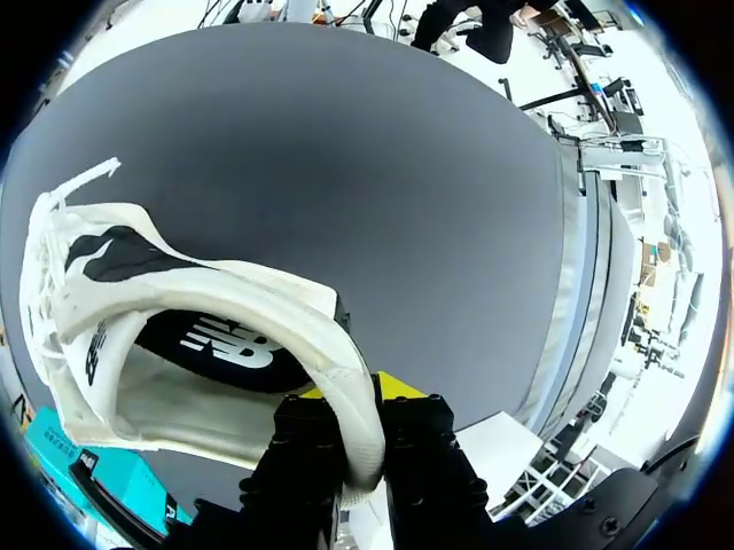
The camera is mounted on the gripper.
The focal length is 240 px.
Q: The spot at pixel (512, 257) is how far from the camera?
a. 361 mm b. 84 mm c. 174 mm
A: a. 361 mm
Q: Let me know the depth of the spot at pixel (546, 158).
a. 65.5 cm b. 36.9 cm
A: b. 36.9 cm
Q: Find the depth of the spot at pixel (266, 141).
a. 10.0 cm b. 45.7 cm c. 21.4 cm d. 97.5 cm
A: c. 21.4 cm
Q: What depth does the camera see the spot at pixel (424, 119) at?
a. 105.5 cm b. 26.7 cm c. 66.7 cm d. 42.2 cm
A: b. 26.7 cm
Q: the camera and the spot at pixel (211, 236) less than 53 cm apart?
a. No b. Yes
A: b. Yes
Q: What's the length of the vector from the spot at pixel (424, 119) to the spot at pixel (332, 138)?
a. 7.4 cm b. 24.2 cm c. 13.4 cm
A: c. 13.4 cm
